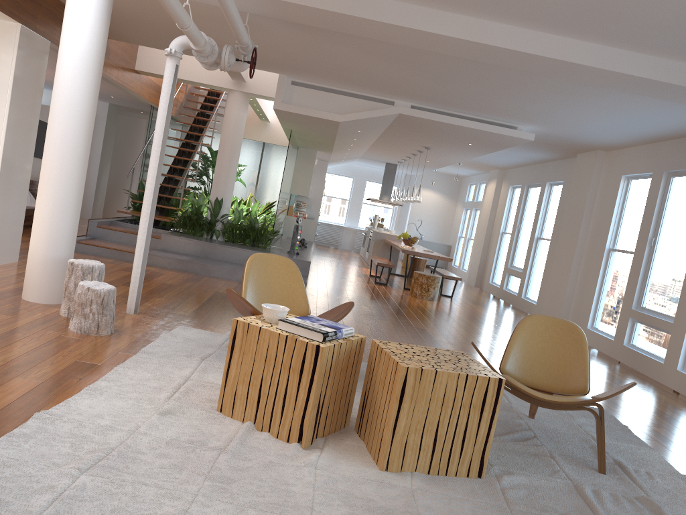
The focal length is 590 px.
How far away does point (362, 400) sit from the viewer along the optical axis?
3222 millimetres

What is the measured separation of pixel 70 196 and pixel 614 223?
6749 mm

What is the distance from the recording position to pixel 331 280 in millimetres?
9655

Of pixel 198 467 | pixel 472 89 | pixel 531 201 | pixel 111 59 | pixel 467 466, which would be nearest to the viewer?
pixel 198 467

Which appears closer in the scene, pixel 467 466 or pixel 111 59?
pixel 467 466

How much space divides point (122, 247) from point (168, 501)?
6.19 meters

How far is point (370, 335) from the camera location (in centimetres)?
590

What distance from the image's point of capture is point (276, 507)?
228 cm

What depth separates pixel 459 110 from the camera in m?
7.71

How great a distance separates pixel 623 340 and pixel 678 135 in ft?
8.13

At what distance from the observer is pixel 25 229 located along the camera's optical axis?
876 centimetres

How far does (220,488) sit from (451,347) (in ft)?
13.4

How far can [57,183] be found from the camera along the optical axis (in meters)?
4.60

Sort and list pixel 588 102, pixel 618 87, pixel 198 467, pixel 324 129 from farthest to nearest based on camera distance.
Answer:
pixel 324 129 > pixel 588 102 > pixel 618 87 > pixel 198 467

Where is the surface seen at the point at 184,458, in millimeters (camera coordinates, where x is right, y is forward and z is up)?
(-679, 2547, -860)

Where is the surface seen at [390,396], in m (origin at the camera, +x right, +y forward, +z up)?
(0.23, 2.84, -0.66)

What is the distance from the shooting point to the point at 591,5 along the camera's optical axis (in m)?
3.91

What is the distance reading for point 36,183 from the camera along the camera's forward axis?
11.7 m

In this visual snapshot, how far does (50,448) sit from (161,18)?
482 centimetres

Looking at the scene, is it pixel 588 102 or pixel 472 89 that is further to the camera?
pixel 472 89

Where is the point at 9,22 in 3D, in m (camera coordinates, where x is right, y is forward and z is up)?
(-3.05, 5.42, 2.14)

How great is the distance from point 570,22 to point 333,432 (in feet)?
10.9
